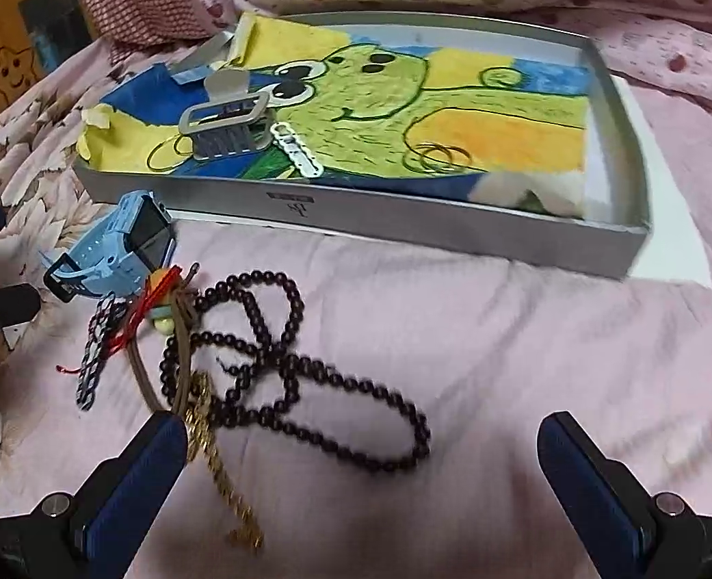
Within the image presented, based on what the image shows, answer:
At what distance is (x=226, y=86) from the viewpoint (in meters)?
0.251

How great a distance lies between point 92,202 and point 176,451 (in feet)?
0.795

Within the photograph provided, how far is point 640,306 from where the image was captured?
0.158 metres

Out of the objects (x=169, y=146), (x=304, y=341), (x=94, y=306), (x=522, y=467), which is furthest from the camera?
(x=169, y=146)

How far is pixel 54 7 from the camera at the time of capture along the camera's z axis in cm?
99.9

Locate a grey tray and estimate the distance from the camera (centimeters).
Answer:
[438, 222], 17.8 centimeters

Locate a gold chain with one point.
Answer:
(226, 489)

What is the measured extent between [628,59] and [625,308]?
27.8 centimetres

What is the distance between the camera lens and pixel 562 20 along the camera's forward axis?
310mm

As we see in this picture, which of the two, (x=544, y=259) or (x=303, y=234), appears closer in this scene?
(x=544, y=259)

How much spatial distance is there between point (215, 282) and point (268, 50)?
278 mm

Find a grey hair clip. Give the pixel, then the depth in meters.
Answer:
(226,119), 0.238 meters

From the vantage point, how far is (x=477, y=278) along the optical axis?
0.179m

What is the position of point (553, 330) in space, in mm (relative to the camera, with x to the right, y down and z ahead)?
(80, 17, 158)

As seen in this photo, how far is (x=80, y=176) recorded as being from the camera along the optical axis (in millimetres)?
241

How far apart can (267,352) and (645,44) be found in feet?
1.316

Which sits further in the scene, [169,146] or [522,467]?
[169,146]

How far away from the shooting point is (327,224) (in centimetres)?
20.4

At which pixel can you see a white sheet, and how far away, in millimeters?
[671,228], 184 millimeters

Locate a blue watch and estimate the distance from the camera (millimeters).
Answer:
(122,243), 177 millimeters

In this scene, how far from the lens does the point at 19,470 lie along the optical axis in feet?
0.443

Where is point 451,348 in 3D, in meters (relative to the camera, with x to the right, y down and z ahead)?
(0.037, 0.023, 0.160)

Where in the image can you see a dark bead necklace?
[297, 363]
